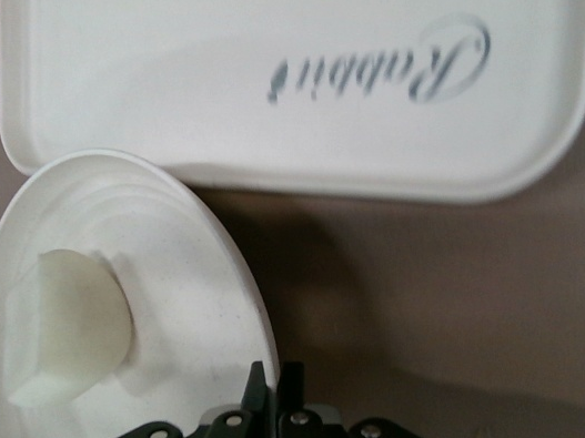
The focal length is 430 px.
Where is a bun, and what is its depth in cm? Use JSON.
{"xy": [64, 328], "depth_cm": 15.9}
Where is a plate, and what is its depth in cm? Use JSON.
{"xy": [198, 284], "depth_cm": 16.9}
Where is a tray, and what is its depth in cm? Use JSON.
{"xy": [170, 118], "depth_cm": 20.7}
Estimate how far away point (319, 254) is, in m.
0.179
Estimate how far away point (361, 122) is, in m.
0.162
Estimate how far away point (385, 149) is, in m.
0.158
